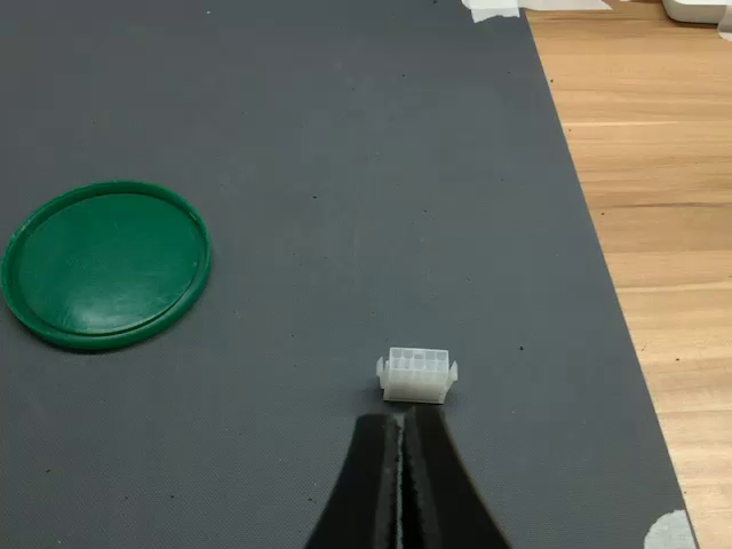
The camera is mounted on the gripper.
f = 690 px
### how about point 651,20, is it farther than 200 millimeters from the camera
yes

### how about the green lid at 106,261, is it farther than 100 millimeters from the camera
yes

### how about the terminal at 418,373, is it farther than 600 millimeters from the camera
no

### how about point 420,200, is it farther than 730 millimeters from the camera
no

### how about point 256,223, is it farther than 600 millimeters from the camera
no

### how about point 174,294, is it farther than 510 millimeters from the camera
no

